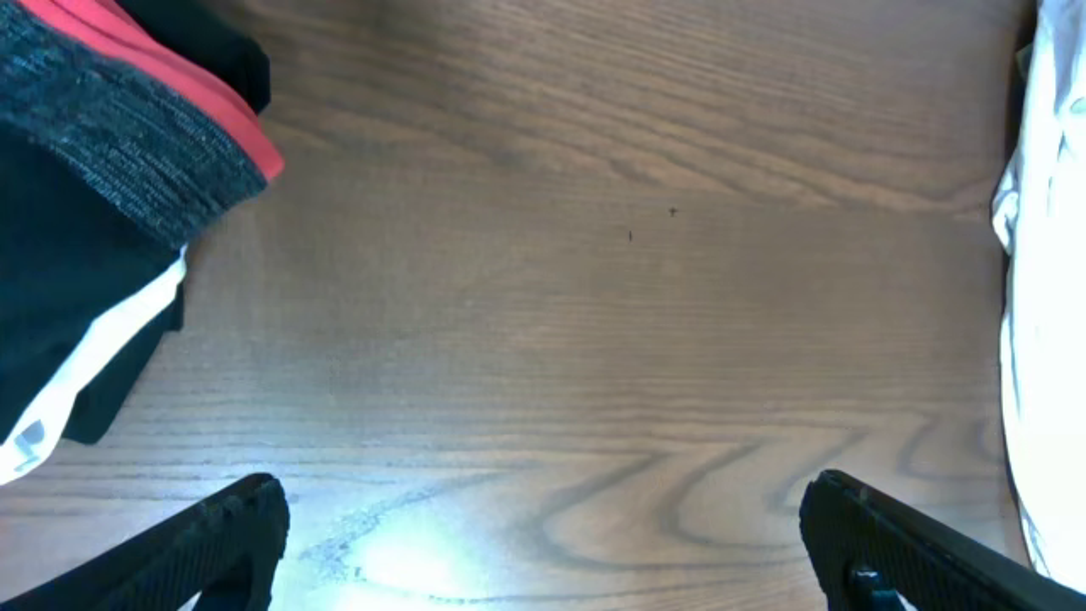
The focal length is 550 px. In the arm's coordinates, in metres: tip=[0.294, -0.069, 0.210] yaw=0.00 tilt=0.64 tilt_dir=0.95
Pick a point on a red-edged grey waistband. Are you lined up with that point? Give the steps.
Red-edged grey waistband: pixel (119, 145)
Spot straight below the gripper: (379, 384)
Error right in the image ~ -0.087 m
Error up in the image ~ 0.080 m
Image right, in the arm's axes = (cos(yaw), sin(yaw)) = (cos(0.00), sin(0.00)) = (1.000, 0.000)
Image up, in the arm's axes = (-sin(yaw), cos(yaw)) = (0.000, 1.000)
Move = error right * image right + error up * image up = -0.087 * (1.000, 0.000) + 0.080 * (0.000, 1.000) = (-0.087, 0.080) m
Target = tip + move = (0.294, -0.069) + (-0.087, 0.080) = (0.207, 0.011) m
Distance to move = sqrt((-0.087)**2 + 0.080**2) = 0.118 m
Lined up (within 0.02 m)? 0.118 >= 0.02, so no
